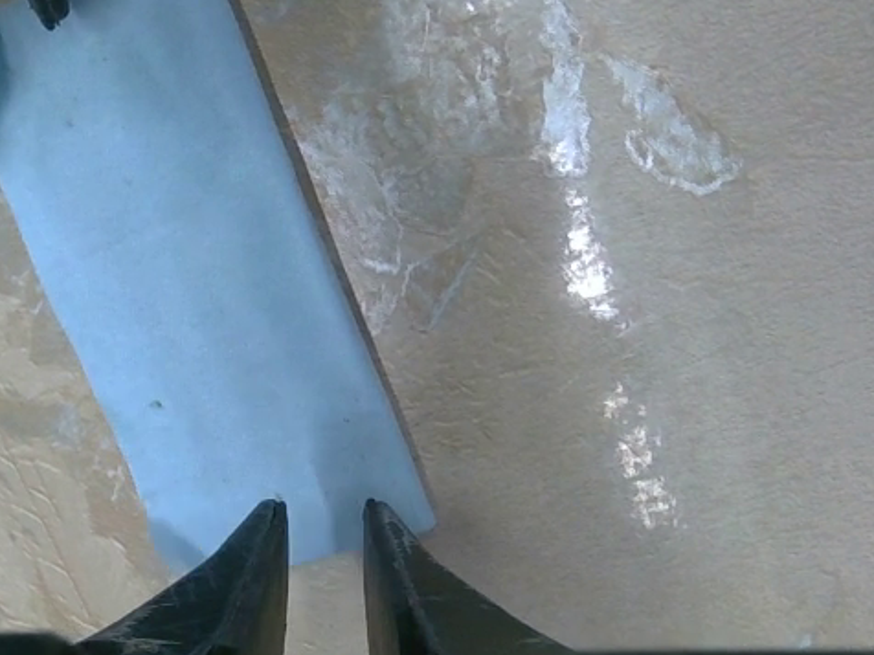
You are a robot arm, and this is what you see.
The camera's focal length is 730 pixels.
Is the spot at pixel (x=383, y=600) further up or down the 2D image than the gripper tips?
In the 2D image, the spot at pixel (x=383, y=600) appears further down.
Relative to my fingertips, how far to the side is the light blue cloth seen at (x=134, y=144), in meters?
Taken left-right from the claw, the light blue cloth seen at (x=134, y=144) is located 0.043 m left.
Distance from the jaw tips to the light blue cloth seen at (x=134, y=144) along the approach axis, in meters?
The along-axis distance from the fingertips to the light blue cloth seen at (x=134, y=144) works out to 0.072 m.
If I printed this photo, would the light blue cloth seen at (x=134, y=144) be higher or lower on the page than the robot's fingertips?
The light blue cloth seen at (x=134, y=144) is higher in the photo.
